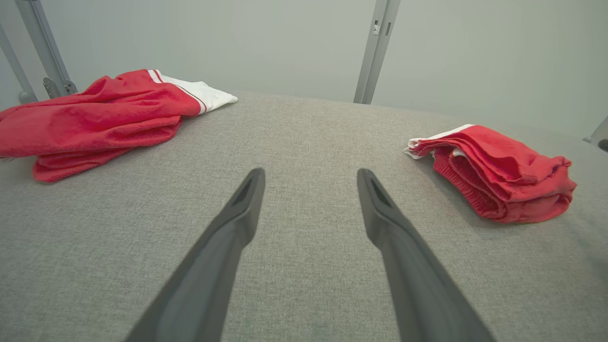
Please report the distance between the lens and the surface at <77, 316>. Tell me briefly. Answer: The depth is 15.0 centimeters.
What's the camera depth reading for the surface at <228, 86>? Tell me briefly. Answer: 78.1 centimeters from the camera.
So how far away from us is the surface at <257, 72> in this picture? Tell me briefly. Answer: The depth is 75.8 centimeters.
depth of the surface at <77, 261>
Tell me briefly. Answer: About 17.4 centimeters from the camera.
Which of the surface at <48, 137> or the surface at <264, 303> is the shorter distance from the camera? Tell me briefly. Answer: Pretty sure it's the surface at <264, 303>.
What depth does the camera see the surface at <404, 285> at? Tell me briefly. Answer: About 6.2 centimeters.
What is the Euclidean distance between the surface at <48, 137> and the surface at <77, 316>? Tell me briefly. Answer: 16.9 centimeters or so.
